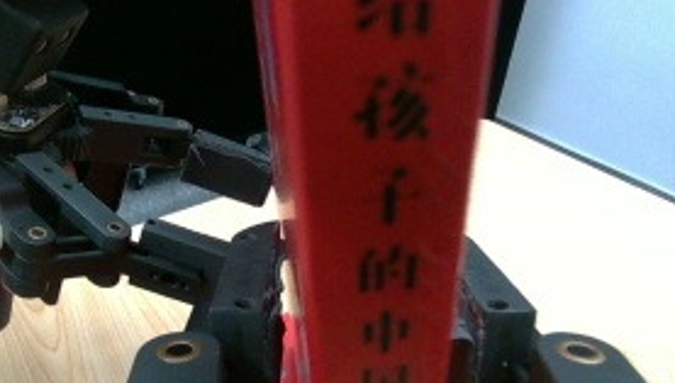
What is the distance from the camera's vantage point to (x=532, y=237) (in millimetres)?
410

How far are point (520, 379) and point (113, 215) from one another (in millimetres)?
127

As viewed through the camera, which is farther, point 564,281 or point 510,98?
point 510,98

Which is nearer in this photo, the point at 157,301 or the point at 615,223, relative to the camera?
the point at 157,301

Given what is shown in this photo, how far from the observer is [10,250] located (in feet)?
0.484

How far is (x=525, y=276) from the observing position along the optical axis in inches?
14.60

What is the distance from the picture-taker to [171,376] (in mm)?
60

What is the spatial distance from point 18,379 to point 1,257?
17.8cm

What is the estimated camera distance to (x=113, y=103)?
22.5cm

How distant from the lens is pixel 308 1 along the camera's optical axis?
0.034 metres

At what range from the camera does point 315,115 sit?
0.039 metres

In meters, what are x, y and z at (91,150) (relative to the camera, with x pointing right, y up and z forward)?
(-0.099, 0.017, 0.208)

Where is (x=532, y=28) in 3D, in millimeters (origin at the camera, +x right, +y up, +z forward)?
(584, 490, 1678)

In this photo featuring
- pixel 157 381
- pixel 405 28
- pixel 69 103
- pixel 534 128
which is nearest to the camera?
pixel 405 28

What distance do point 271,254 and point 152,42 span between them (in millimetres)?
1268

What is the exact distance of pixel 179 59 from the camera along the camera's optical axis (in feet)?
4.294

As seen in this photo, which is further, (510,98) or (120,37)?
(510,98)

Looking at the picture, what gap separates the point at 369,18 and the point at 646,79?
5.412 feet

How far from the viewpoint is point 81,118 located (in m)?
0.204

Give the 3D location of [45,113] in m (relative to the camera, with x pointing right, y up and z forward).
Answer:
(-0.104, 0.028, 0.183)

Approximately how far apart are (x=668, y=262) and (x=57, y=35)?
0.409m

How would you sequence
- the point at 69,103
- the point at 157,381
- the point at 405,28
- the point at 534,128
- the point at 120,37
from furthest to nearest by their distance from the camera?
the point at 534,128 → the point at 120,37 → the point at 69,103 → the point at 157,381 → the point at 405,28

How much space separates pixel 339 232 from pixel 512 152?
51.2cm
